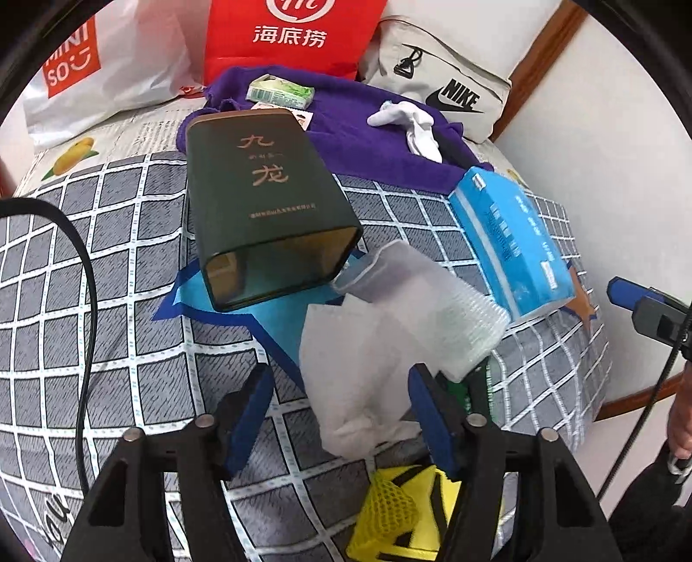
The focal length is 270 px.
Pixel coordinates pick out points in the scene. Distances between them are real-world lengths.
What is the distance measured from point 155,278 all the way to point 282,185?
0.098 metres

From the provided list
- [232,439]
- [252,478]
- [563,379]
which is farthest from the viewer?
[563,379]

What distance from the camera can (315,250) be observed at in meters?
0.129

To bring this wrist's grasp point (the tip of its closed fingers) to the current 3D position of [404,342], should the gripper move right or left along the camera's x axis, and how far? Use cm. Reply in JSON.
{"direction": "right", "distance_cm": 2.9}

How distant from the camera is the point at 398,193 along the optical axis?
0.241 meters

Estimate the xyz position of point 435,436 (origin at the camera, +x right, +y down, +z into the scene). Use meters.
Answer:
(0.031, 0.045, 0.076)

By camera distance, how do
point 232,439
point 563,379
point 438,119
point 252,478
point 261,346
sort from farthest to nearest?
point 438,119 → point 563,379 → point 261,346 → point 252,478 → point 232,439

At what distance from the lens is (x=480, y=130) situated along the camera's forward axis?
15.92 inches

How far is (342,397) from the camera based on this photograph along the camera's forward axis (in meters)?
0.108

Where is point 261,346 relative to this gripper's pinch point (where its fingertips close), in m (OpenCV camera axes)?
(-0.045, -0.009, 0.014)

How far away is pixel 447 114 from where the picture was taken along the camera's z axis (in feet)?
1.176

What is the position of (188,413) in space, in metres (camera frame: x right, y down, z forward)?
(-0.076, 0.057, 0.108)

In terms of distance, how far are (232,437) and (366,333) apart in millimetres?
69

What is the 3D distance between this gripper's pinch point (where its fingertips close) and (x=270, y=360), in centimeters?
4.1

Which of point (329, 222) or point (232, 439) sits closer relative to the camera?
point (232, 439)

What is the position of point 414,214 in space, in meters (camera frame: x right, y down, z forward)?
(0.070, -0.082, 0.238)

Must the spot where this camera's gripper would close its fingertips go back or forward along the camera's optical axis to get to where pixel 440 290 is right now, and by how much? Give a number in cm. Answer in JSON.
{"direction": "forward", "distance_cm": 3.1}

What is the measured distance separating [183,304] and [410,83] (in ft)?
1.428

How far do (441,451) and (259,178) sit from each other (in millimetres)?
136

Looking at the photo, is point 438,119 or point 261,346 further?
point 438,119

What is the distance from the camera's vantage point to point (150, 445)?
60 millimetres

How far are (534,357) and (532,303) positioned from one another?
0.231ft

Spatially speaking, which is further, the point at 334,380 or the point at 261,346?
the point at 261,346

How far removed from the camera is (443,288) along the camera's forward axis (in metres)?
0.163

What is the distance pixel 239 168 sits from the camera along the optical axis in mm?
115

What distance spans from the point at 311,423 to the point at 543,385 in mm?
231

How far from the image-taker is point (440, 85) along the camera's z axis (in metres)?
0.308
